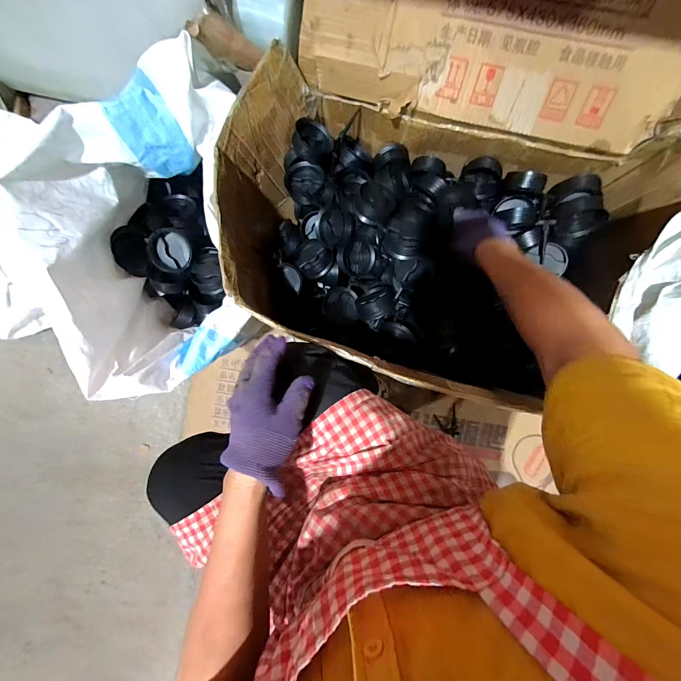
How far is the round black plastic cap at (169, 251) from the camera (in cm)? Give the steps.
Edges: (147, 251), (192, 251)
True size ≈ 8.5 cm
Size in pixels = 192 - 147 = 45 px
Focal length ≈ 300 px
Distance from the camera = focal length * true size / size in pixels = 300 * 8.5 / 45 = 56.7 cm
